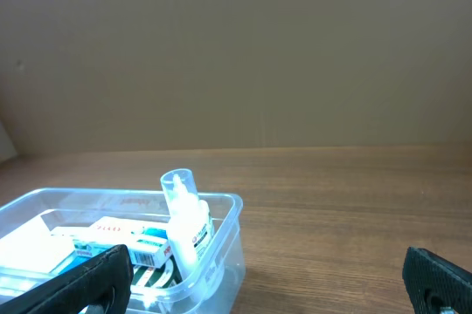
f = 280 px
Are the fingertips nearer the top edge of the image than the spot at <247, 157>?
no

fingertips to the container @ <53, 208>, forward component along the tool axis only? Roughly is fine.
26 centimetres

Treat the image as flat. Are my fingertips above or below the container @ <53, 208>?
below

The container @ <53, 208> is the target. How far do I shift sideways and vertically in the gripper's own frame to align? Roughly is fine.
left by 31 centimetres and down by 16 centimetres

